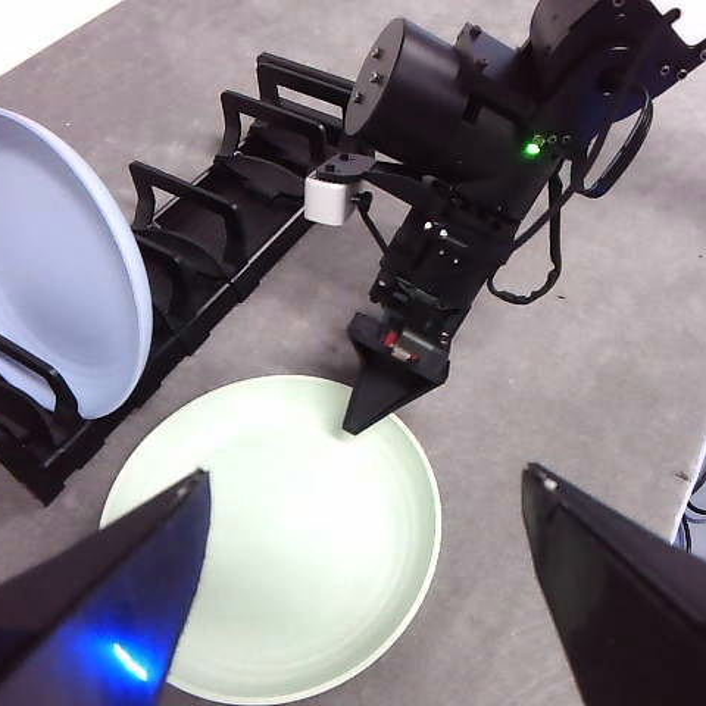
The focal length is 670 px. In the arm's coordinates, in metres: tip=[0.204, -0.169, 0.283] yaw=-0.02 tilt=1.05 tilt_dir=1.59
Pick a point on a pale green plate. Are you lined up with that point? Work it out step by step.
Pale green plate: pixel (324, 536)
Going straight down, the gripper lands: below the image
Error right in the image ≈ -0.046 m
Error up in the image ≈ 0.109 m
Image right, in the arm's axes = (cos(yaw), sin(yaw)) = (cos(-0.02), sin(-0.02)) = (1.000, -0.020)
Image up, in the arm's axes = (-sin(yaw), cos(yaw)) = (0.020, 1.000)
Move = error right × image right + error up × image up = -0.046 × (1.000, -0.020) + 0.109 × (0.020, 1.000) = (-0.044, 0.110) m
Goal = tip + move = (0.204, -0.169) + (-0.044, 0.110) = (0.160, -0.059) m
Length of the move = √((-0.044)² + 0.110²) = 0.118 m
Lined up (within 0.02 m)? 0.118 ≥ 0.02, so no
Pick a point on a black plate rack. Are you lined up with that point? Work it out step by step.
Black plate rack: pixel (230, 221)
Going straight down, the gripper lands: below the image
Error right in the image ≈ -0.115 m
Error up in the image ≈ 0.326 m
Image right, in the arm's axes = (cos(yaw), sin(yaw)) = (cos(-0.02), sin(-0.02)) = (1.000, -0.020)
Image up, in the arm's axes = (-sin(yaw), cos(yaw)) = (0.020, 1.000)
Move = error right × image right + error up × image up = -0.115 × (1.000, -0.020) + 0.326 × (0.020, 1.000) = (-0.108, 0.328) m
Goal = tip + move = (0.204, -0.169) + (-0.108, 0.328) = (0.096, 0.159) m
Length of the move = √((-0.108)² + 0.328²) = 0.345 m
Lined up (within 0.02 m)? 0.345 ≥ 0.02, so no
